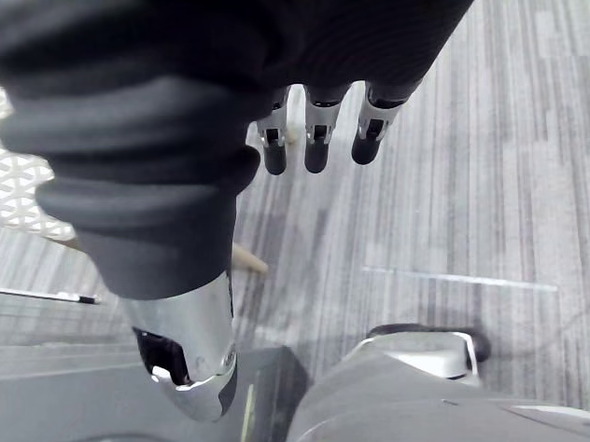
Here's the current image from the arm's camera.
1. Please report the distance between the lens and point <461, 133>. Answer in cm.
60.1 centimetres
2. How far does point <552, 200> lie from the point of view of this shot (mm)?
509 millimetres
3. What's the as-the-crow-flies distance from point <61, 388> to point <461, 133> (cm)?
71.9 centimetres
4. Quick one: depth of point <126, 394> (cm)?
22.3 centimetres
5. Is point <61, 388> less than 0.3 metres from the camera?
Yes
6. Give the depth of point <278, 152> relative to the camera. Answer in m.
0.162 metres
